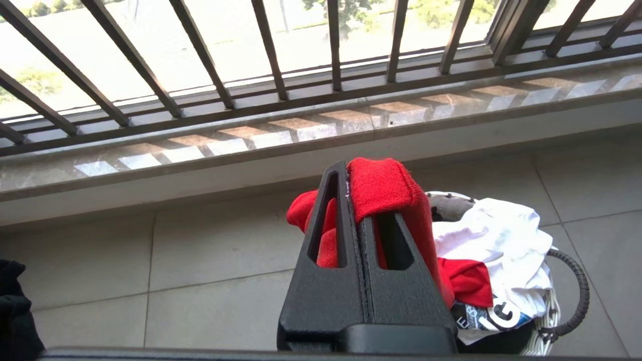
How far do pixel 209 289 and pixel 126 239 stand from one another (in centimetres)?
32.4

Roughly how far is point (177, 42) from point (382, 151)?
0.549m

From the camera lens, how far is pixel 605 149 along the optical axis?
1.014m

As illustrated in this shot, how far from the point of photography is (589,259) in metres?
0.883

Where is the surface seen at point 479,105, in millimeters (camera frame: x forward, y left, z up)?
(784, -383, 194)

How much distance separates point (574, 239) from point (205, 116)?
1050mm

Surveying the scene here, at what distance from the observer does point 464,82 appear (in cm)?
80.0

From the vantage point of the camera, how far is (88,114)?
31.31 inches

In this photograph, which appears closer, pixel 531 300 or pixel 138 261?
pixel 531 300

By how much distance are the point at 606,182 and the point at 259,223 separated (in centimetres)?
105.8

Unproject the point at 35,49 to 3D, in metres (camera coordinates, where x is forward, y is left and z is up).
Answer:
(0.646, 0.570, 0.271)

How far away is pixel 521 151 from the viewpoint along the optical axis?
3.312ft

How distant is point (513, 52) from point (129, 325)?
1.228 meters

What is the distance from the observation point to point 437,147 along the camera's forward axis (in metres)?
0.911

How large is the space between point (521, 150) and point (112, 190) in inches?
47.21

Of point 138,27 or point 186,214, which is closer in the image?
point 138,27

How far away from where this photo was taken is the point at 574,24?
694mm

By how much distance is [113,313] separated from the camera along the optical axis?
91.5cm

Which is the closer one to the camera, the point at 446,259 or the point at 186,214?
the point at 446,259

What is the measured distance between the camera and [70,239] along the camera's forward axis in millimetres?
1019

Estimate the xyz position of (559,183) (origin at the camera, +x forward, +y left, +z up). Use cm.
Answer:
(98.0, -72.5, 0.4)
